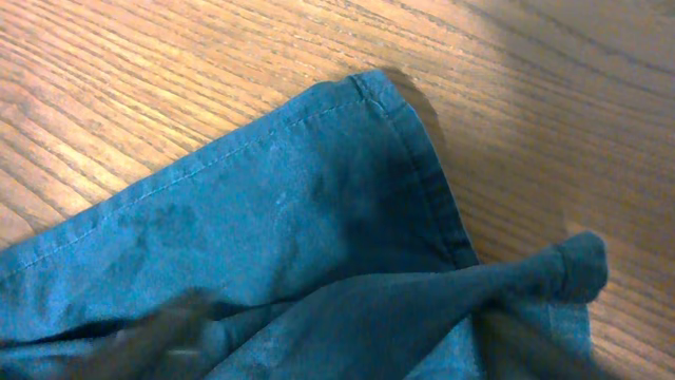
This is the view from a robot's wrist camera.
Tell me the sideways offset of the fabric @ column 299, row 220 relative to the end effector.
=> 0.7 in left
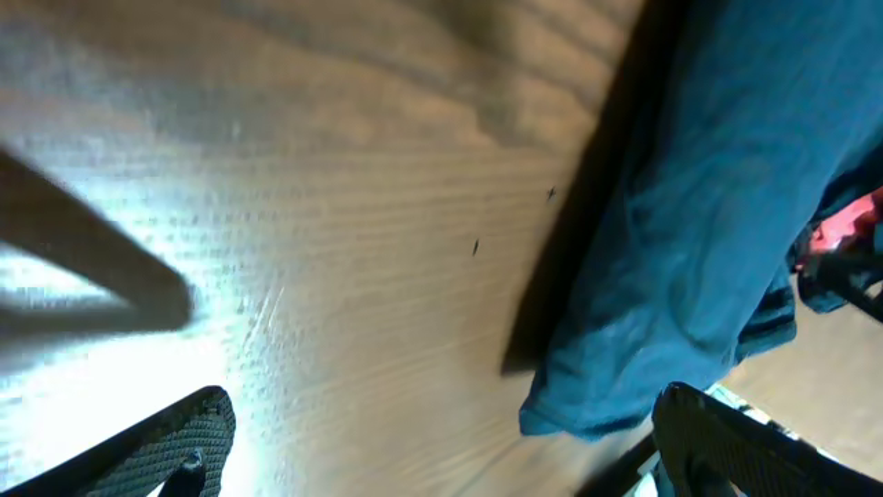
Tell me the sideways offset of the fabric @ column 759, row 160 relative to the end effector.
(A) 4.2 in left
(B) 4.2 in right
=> B
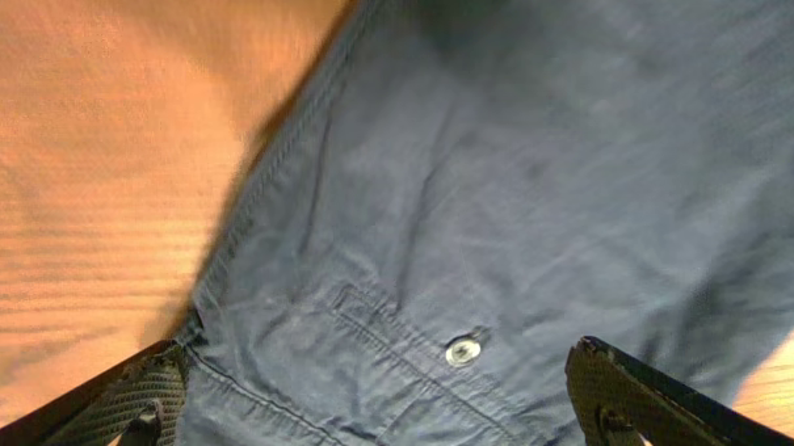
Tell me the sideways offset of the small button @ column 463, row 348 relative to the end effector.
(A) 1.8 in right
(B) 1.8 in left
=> A
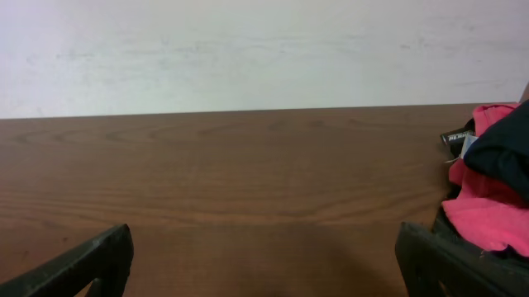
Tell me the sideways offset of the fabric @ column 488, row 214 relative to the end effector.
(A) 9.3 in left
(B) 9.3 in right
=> B
